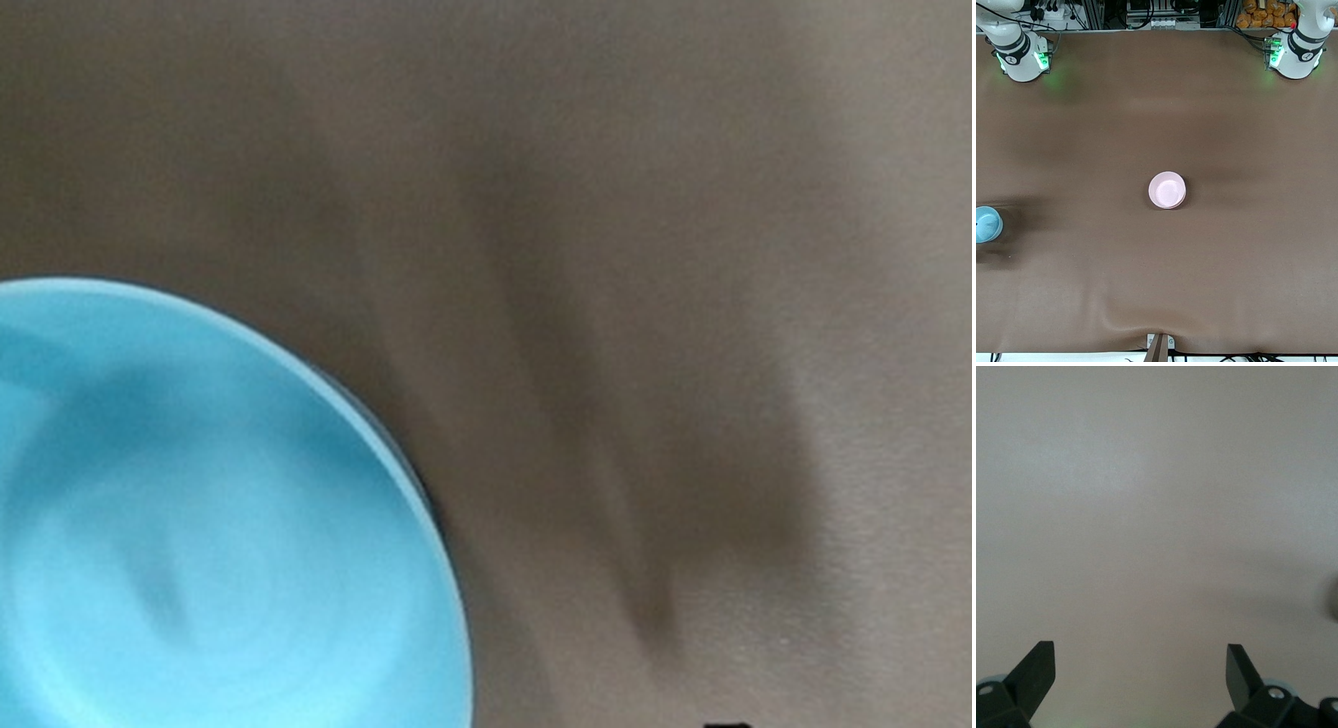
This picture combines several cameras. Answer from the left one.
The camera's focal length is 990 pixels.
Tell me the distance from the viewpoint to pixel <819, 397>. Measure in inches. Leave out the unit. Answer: 6.7
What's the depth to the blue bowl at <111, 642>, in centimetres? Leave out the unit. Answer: 18.9
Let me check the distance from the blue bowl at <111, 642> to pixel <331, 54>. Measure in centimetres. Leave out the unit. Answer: 11.8
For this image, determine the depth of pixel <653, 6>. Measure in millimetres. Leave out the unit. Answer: 170
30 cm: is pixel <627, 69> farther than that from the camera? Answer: No.
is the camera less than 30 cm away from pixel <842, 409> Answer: Yes.
